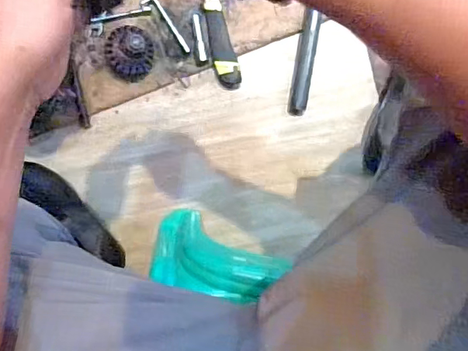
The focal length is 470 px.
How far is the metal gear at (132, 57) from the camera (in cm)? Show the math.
Opposite edges: (129, 25), (130, 83)
Actual span: about 9.3 cm
Span in pixels = sqrt((130 - 129)^2 + (83 - 25)^2) = 58 px
Depth = focal length * actual span / span in pixels = 470 * 9.3 / 58 = 75.4 cm
